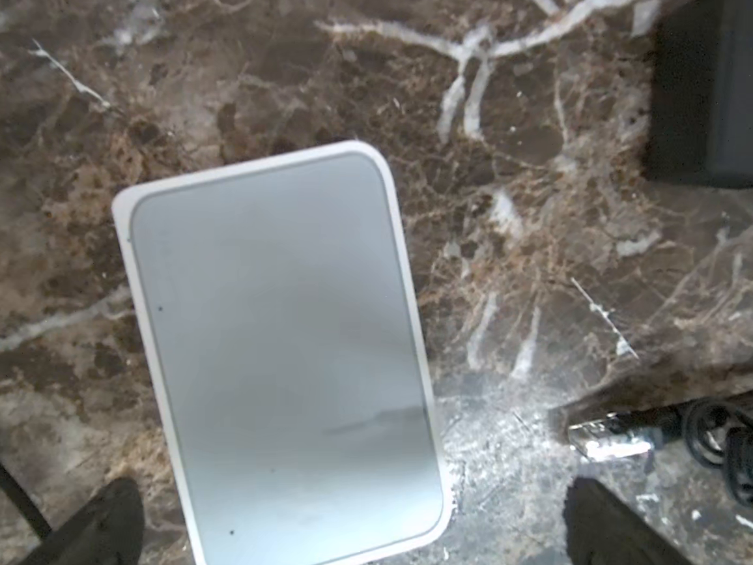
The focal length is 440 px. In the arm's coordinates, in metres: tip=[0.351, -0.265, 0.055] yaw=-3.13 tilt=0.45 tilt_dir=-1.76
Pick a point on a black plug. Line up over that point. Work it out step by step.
Black plug: pixel (744, 44)
Spot straight below the gripper: (341, 459)
Gap right in the picture ~ 0.110 m
Gap up in the picture ~ 0.103 m
Picture right, in the arm's axes = (cos(yaw), sin(yaw)) = (cos(-3.13), sin(-3.13)) = (-1.000, -0.012)
Picture up, in the arm's axes = (-sin(yaw), cos(yaw)) = (0.012, -1.000)
Move = gap right * picture right + gap up * picture up = 0.110 * (-1.000, -0.012) + 0.103 * (0.012, -1.000) = (-0.109, -0.104) m
New position = tip + move = (0.351, -0.265) + (-0.109, -0.104) = (0.242, -0.369) m
Distance to move = sqrt((-0.109)**2 + (-0.104)**2) = 0.151 m
Lined up already (within 0.02 m)? 0.151 >= 0.02, so no
